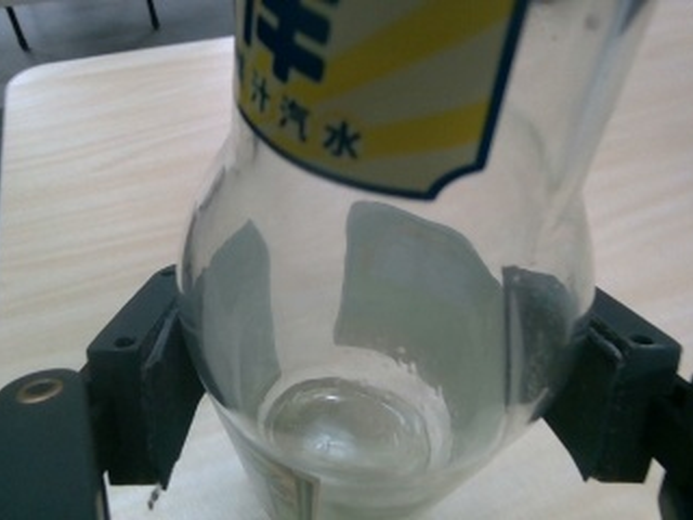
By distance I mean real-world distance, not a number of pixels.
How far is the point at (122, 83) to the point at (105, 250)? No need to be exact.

138 millimetres

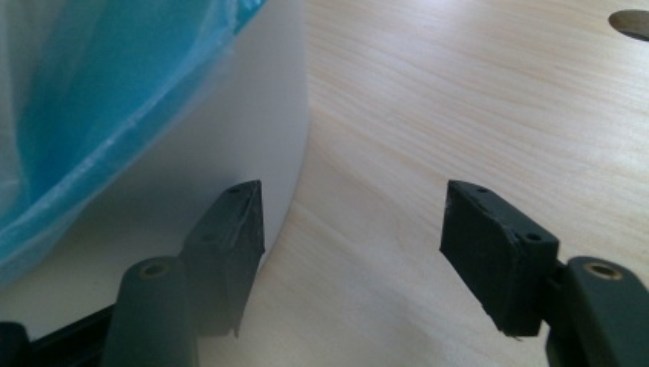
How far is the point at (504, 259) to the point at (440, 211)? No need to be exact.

94 millimetres

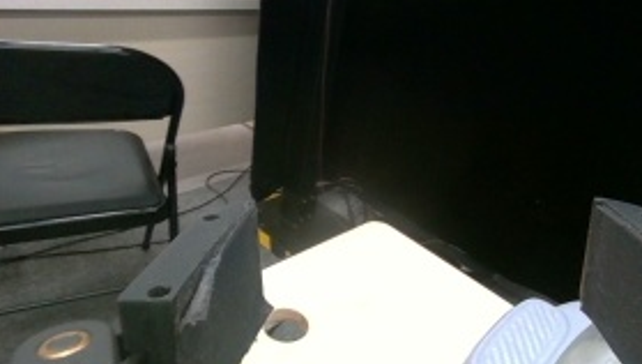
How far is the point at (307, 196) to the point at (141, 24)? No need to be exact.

794 millimetres

